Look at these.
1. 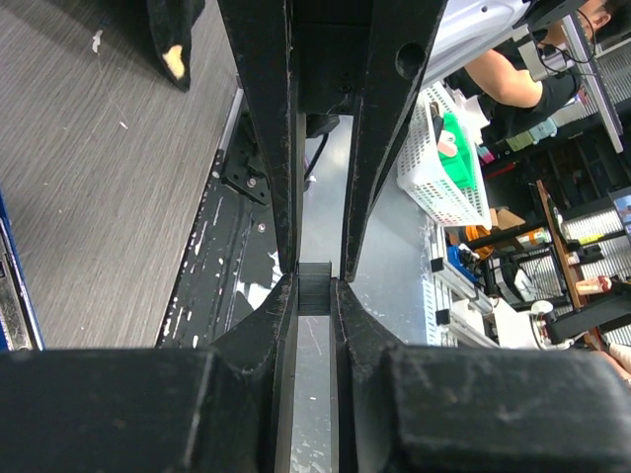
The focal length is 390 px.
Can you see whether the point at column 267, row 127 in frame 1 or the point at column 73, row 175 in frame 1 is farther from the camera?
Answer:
The point at column 73, row 175 in frame 1
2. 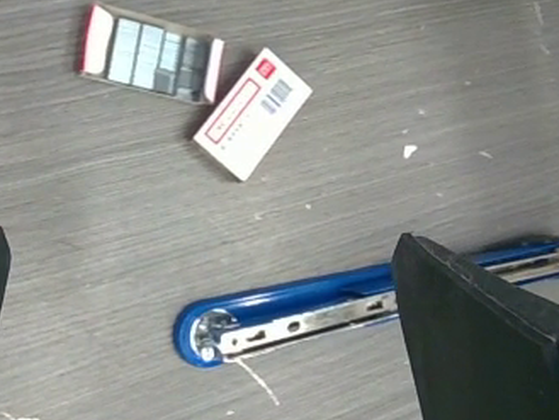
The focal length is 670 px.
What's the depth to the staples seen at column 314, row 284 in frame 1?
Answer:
14.5 centimeters
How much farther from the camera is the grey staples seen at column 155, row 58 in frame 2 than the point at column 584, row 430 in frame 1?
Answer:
32.1 centimeters
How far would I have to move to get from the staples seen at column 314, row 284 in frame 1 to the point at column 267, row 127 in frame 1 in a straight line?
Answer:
5.9 centimeters
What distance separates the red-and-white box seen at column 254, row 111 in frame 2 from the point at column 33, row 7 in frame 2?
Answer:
13.0 centimeters
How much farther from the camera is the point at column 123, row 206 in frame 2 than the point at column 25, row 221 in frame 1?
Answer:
7.4 centimeters
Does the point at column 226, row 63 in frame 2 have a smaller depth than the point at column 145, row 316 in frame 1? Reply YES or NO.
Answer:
NO
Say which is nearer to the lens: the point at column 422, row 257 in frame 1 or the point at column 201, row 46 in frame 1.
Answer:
The point at column 201, row 46 in frame 1
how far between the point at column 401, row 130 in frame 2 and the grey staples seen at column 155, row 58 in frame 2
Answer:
17.1 centimeters
